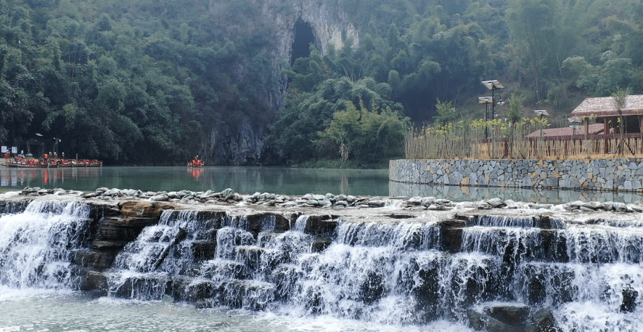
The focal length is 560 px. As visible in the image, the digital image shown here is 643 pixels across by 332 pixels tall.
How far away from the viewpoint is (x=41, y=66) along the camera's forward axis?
34950mm

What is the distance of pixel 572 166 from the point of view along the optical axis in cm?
1549

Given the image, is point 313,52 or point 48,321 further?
point 313,52

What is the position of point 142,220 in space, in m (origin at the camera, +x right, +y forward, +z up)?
(-2.81, 8.75, -0.86)

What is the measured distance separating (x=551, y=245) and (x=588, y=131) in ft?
48.7

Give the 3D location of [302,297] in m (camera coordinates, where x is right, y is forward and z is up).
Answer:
(-0.24, 7.18, -1.68)

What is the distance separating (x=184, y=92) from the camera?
142ft

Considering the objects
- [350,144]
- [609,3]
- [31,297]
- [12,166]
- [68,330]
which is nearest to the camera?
[68,330]

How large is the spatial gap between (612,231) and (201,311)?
5.12 meters

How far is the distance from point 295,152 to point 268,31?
53.6 feet

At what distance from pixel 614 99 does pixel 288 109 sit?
30.3m

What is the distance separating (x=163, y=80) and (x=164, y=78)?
25 cm

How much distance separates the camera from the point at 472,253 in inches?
278

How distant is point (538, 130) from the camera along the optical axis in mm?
20884

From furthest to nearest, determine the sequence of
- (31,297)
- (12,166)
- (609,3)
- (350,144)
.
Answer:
(609,3) > (350,144) > (12,166) > (31,297)

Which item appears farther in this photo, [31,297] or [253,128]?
[253,128]

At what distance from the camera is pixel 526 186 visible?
16072 mm

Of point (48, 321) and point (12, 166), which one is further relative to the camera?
point (12, 166)

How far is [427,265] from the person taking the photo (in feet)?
22.9

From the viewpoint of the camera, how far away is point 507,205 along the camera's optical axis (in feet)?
31.7

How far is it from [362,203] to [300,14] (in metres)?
47.1

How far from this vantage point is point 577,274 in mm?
6454

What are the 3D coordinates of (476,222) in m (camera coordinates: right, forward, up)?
(2.15, 7.78, -0.78)
